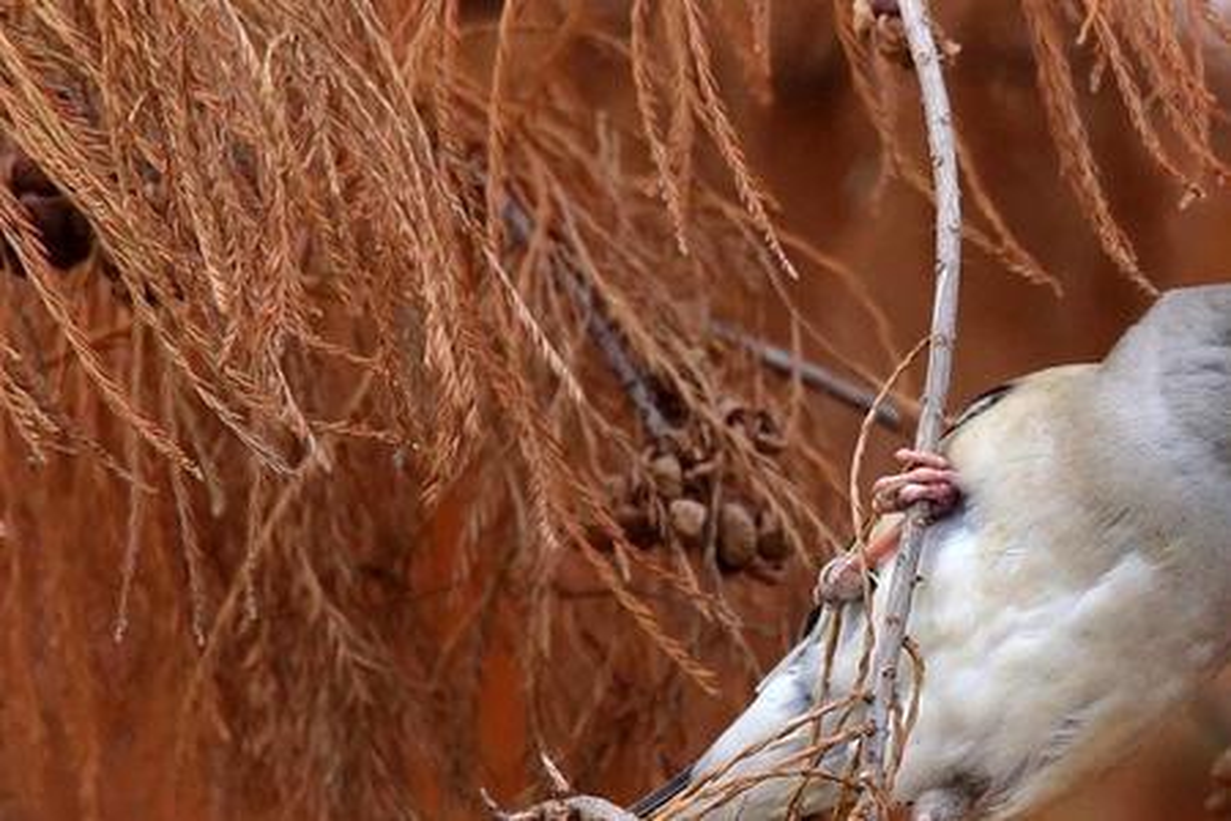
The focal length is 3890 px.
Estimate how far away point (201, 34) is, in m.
0.682
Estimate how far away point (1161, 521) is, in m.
0.834
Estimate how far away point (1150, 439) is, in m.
0.840
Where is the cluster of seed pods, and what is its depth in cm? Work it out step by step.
Position in the image: (701, 496)
Edge pixels: (608, 488), (775, 513)
Size in pixels = √((775 - 608)² + (513 - 488)²) = 169 px
Real size ≈ 3.9 cm
Distance = focal length × real size / size in pixels = 3890 × 3.9 / 169 = 89.8 cm
